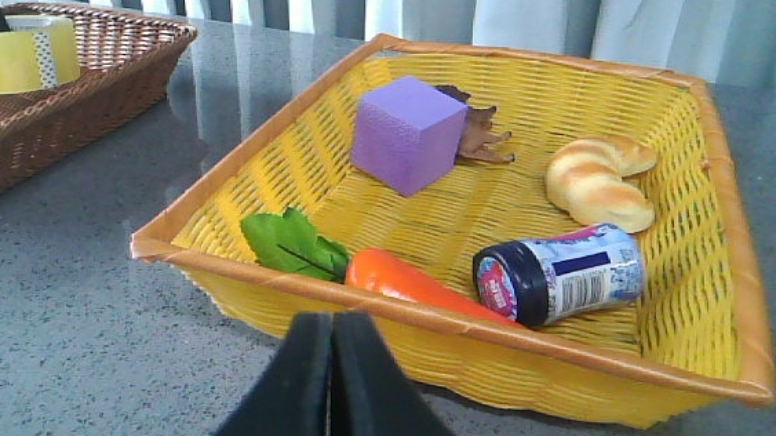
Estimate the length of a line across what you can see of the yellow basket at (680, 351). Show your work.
Real size ≈ 28.9 cm
Edges: (194, 186), (755, 263)
Size in the image = sqrt((755 - 194)^2 + (263 - 186)^2) = 566 px
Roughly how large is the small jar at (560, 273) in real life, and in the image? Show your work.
Real size ≈ 8.9 cm
Edges: (479, 294), (639, 254)
Size in the image = sqrt((639 - 479)^2 + (294 - 254)^2) = 165 px
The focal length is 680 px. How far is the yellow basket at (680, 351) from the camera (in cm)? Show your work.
Distance = focal length * real size / size in the image = 680 * 28.9 / 566 = 34.7 cm
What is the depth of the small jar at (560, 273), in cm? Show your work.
Distance = focal length * real size / size in the image = 680 * 8.9 / 165 = 36.7 cm
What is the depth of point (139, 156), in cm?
57.4
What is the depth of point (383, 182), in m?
0.523
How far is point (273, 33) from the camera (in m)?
0.861
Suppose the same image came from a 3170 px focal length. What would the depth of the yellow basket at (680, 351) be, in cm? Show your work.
Distance = focal length * real size / size in the image = 3170 * 28.9 / 566 = 161.9 cm
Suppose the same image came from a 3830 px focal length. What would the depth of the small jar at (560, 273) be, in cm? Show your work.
Distance = focal length * real size / size in the image = 3830 * 8.9 / 165 = 206.6 cm
